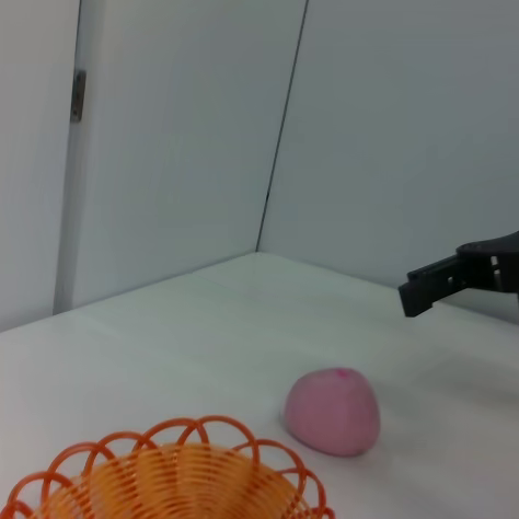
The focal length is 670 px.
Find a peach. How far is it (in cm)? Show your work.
Pixel: (334, 410)
Edges: (283, 412), (379, 412)
Size in pixels = 379 - 283 = 96 px
Real size ≈ 6.5 cm
Depth = focal length × real size / size in pixels = 670 × 6.5 / 96 = 45.4 cm
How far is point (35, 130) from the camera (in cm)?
54.1
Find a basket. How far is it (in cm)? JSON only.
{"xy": [172, 480], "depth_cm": 36.3}
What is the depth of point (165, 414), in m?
0.473
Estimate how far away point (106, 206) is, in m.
0.637
